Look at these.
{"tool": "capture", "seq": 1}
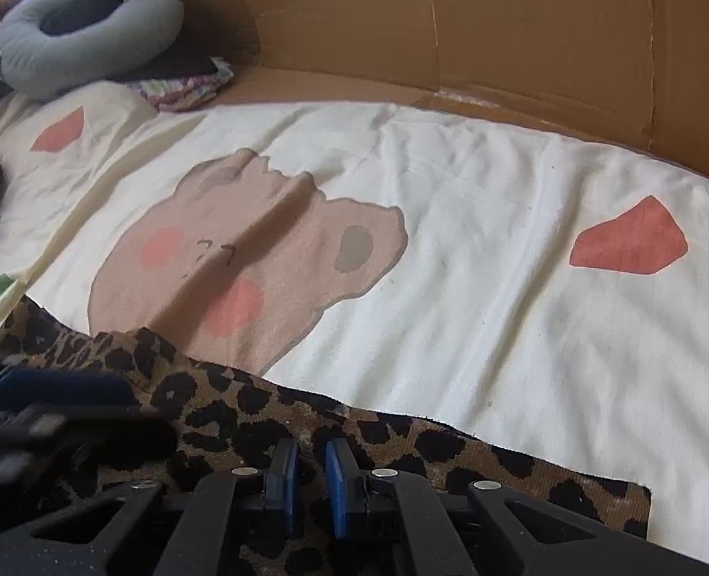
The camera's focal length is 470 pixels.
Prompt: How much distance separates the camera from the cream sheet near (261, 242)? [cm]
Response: 28.4

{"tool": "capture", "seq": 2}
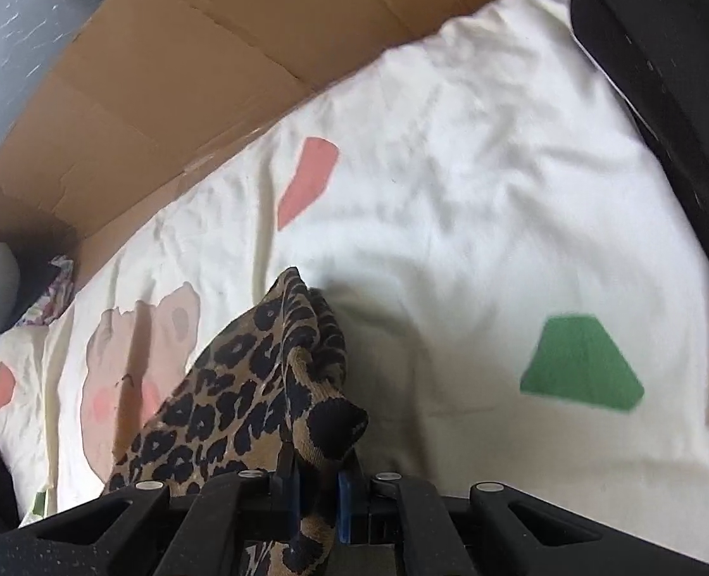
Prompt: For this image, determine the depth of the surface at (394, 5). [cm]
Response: 35.2

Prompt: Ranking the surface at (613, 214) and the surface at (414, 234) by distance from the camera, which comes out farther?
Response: surface at (414, 234)

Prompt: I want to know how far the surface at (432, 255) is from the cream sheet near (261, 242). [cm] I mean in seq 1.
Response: 10.2

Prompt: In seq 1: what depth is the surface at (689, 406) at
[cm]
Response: 16.3

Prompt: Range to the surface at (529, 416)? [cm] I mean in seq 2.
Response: 19.6

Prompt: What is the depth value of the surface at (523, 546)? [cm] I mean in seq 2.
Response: 6.4

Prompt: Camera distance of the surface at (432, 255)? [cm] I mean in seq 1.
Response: 25.4

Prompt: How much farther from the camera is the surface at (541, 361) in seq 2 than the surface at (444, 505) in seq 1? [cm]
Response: 12.1

